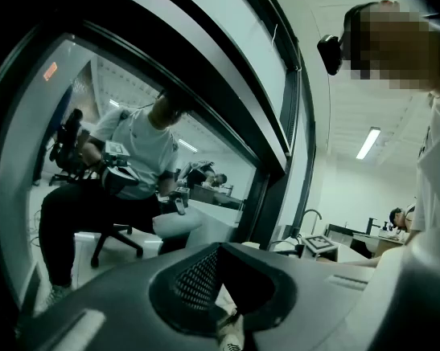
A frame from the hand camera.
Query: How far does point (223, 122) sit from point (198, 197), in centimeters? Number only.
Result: 150.5
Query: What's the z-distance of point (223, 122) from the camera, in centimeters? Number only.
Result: 33.9
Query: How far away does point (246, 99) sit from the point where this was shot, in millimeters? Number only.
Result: 261
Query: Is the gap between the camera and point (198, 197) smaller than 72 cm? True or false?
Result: false
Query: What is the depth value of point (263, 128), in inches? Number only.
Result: 13.1
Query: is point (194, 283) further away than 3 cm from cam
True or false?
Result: true
